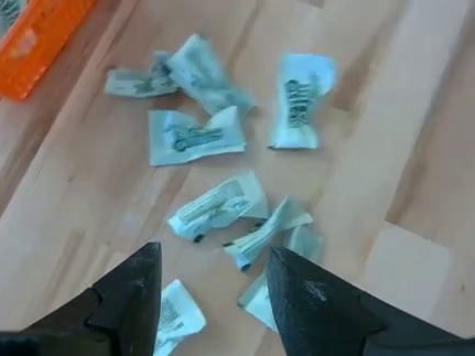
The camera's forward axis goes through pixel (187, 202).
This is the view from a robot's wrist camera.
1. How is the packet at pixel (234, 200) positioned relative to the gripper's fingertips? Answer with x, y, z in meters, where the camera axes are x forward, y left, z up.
(0.107, -0.018, 0.020)
